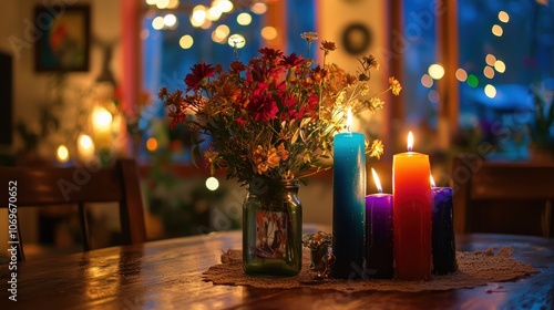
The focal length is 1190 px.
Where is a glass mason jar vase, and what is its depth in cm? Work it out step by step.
Position in the image: (272, 228)
Opposite edges: (272, 179), (272, 276)
Apparent size = 276 - 179 = 97 px
Actual size ≈ 13.6 cm
Distance = focal length · actual size / apparent size = 1190 · 13.6 / 97 = 166.8 cm
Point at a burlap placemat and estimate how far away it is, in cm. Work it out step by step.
Position in the image: (465, 274)
Opposite edges: (203, 277), (535, 270)
Apparent size = √((535 - 203)² + (277 - 270)²) = 332 px
Actual size ≈ 49.4 cm
Distance = focal length · actual size / apparent size = 1190 · 49.4 / 332 = 177.1 cm
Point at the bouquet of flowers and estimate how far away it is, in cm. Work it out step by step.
Position in the image: (274, 112)
Opposite edges: (172, 121), (398, 92)
Apparent size = √((398 - 172)² + (121 - 92)²) = 228 px
Actual size ≈ 32.4 cm
Distance = focal length · actual size / apparent size = 1190 · 32.4 / 228 = 169.1 cm
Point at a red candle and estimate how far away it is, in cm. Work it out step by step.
Position in the image: (411, 214)
Opposite edges: (410, 132), (413, 279)
Apparent size = √((413 - 410)² + (279 - 132)²) = 147 px
Actual size ≈ 20.8 cm
Distance = focal length · actual size / apparent size = 1190 · 20.8 / 147 = 168.4 cm
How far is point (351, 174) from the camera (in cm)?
169.9
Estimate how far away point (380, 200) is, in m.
1.704
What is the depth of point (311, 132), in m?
1.725
